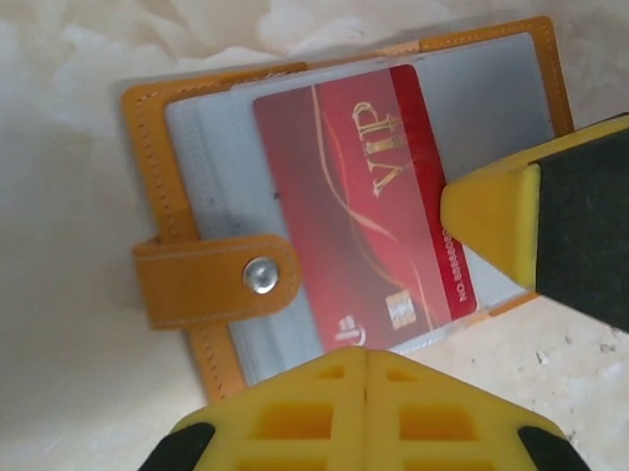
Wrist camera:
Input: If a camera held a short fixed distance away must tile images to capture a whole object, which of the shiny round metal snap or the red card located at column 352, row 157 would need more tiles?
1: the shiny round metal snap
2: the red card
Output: 2
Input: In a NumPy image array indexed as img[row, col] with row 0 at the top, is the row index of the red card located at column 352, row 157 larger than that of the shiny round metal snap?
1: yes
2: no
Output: 2
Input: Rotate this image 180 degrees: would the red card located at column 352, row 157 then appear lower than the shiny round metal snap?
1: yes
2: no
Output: 1
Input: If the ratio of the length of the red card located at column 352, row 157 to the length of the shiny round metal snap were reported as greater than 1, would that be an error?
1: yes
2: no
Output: 2
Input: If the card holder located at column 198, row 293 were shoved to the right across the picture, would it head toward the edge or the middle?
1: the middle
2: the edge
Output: 1
